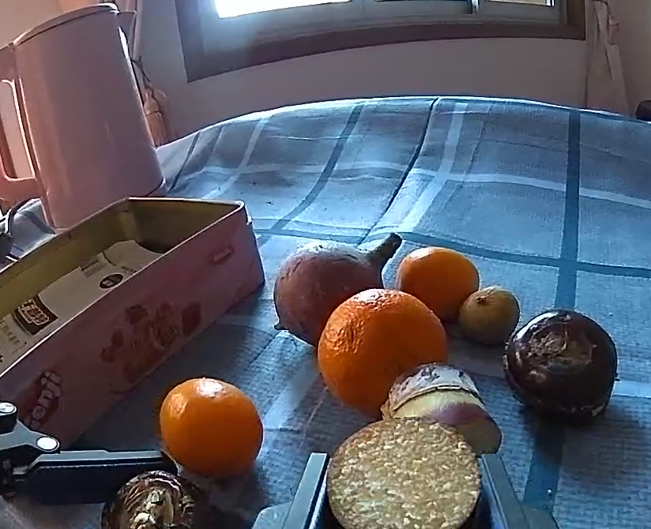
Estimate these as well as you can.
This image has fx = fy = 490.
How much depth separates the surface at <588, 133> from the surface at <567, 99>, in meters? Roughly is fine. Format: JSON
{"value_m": 1.64}

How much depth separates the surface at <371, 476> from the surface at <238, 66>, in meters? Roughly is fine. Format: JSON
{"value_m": 1.12}

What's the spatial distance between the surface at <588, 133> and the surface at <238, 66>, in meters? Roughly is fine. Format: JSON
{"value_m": 1.06}

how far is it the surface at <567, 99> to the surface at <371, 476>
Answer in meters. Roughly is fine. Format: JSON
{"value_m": 2.36}

